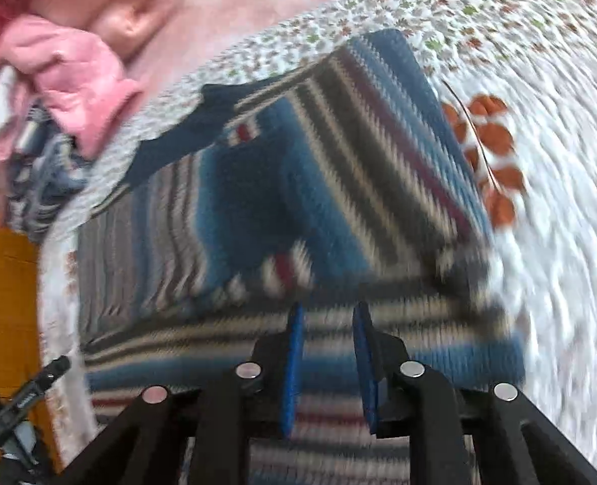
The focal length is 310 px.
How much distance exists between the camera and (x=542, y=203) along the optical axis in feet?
0.459

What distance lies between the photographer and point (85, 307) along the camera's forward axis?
36.2cm

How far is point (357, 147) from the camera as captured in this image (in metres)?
0.184

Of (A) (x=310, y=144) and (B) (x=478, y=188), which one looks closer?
(B) (x=478, y=188)

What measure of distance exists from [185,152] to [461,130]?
0.842 ft

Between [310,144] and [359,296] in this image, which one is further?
[310,144]

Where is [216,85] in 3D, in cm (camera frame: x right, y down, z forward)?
(-8.9, -16.2, 28.5)

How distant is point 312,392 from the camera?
18.7 centimetres

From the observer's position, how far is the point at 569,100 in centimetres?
13.2

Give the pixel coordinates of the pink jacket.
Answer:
[74, 35]

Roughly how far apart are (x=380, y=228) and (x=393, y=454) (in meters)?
0.143

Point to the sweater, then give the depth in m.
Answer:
(326,170), 0.199 m

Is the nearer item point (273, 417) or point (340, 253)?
point (273, 417)

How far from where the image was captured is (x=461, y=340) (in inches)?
5.74

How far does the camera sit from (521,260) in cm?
14.4

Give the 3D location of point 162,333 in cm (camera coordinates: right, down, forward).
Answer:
(-13.3, 8.8, 27.0)

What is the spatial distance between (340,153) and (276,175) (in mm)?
51

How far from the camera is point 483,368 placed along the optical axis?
5.33 inches
